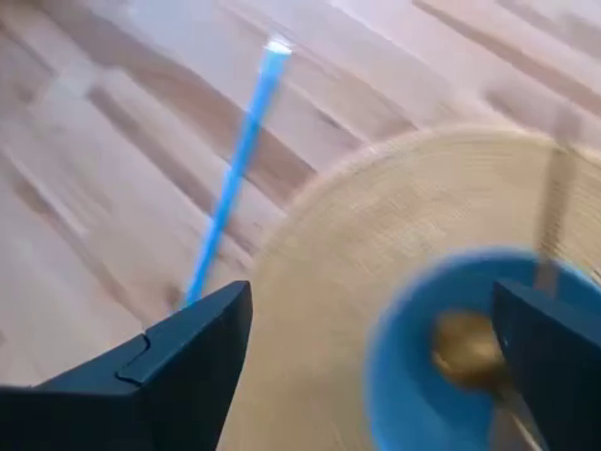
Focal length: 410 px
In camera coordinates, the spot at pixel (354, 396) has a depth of 11.3 in.
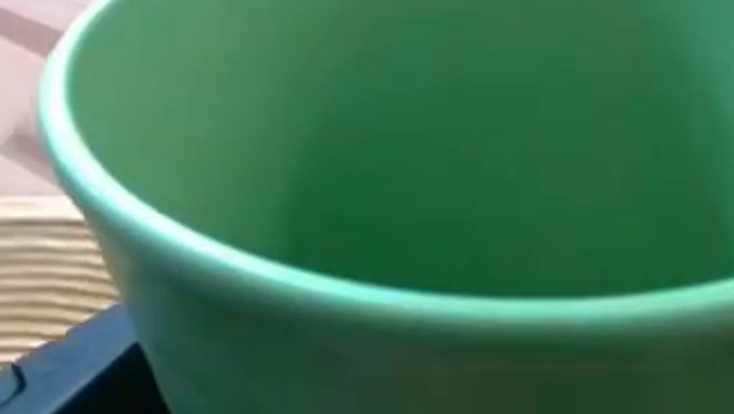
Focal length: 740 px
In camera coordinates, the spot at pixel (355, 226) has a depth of 4.6 in.
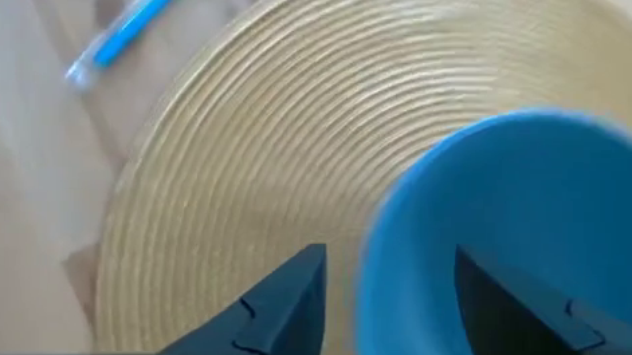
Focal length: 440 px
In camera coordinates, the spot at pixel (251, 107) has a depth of 9.2 in.
